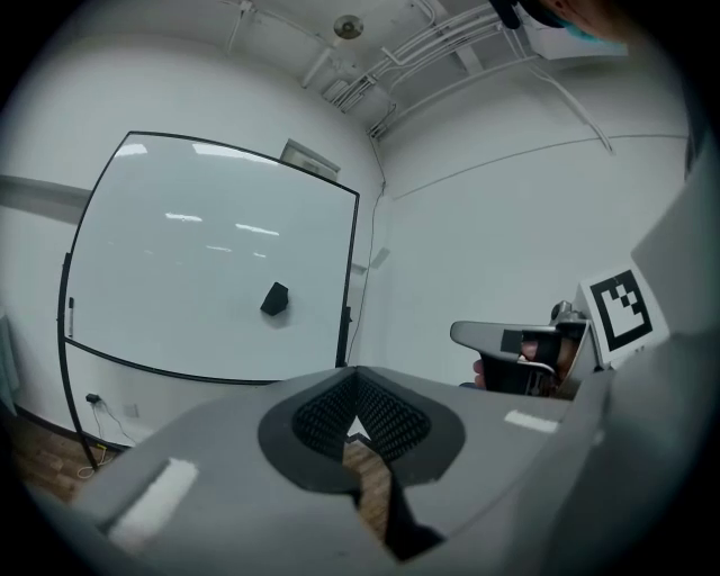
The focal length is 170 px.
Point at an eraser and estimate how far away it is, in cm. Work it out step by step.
Location: (276, 297)
Endpoints: (269, 315), (284, 285)
Apparent size = √((284 − 269)² + (315 − 285)²) = 34 px
True size ≈ 11.0 cm
Distance = focal length × true size ÷ apparent size = 170 × 11.0 ÷ 34 = 55.0 cm
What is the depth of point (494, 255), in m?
0.83
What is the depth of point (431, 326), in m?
1.02
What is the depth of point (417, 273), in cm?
115.9
